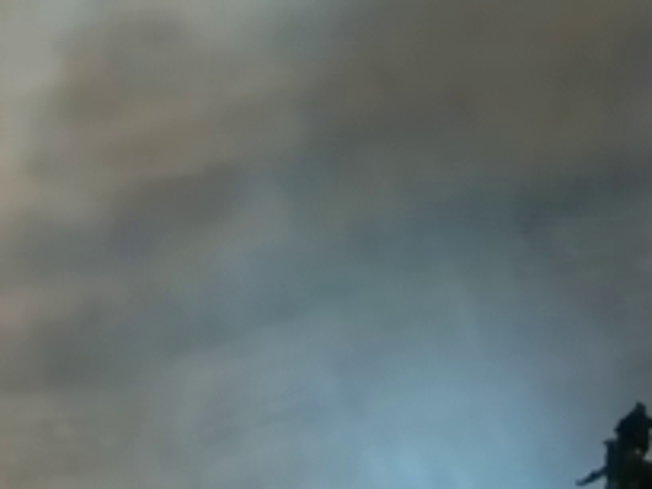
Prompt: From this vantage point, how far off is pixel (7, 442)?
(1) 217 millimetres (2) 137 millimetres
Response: (1)

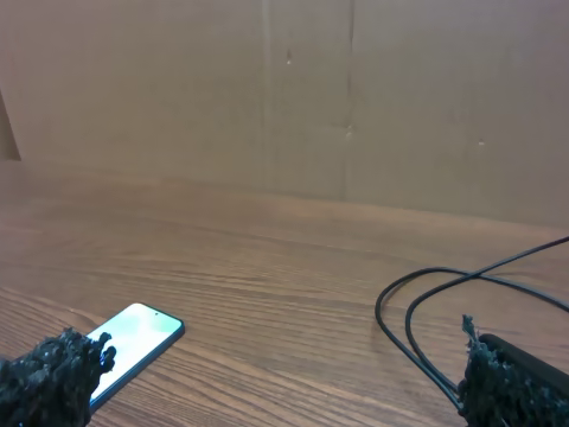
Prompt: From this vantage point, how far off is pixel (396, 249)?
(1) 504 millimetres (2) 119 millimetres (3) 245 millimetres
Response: (1)

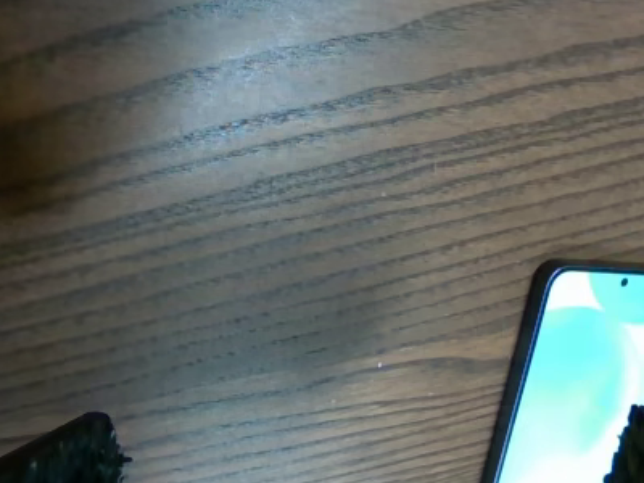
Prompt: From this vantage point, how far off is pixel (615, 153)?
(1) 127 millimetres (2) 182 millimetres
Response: (2)

